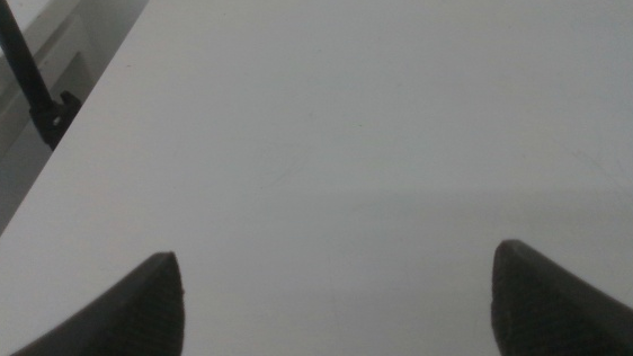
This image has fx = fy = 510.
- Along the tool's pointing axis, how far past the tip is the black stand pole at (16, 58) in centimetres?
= 30.4
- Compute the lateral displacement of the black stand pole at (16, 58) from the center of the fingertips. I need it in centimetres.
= left by 24.7
